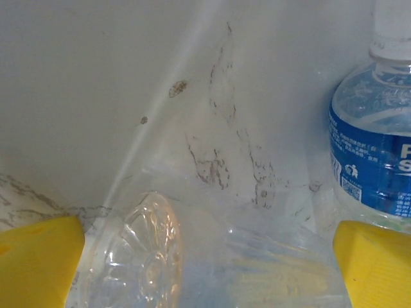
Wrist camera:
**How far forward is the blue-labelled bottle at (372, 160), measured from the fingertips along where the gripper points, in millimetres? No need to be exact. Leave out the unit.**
19

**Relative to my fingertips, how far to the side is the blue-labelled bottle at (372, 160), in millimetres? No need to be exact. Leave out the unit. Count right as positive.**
66

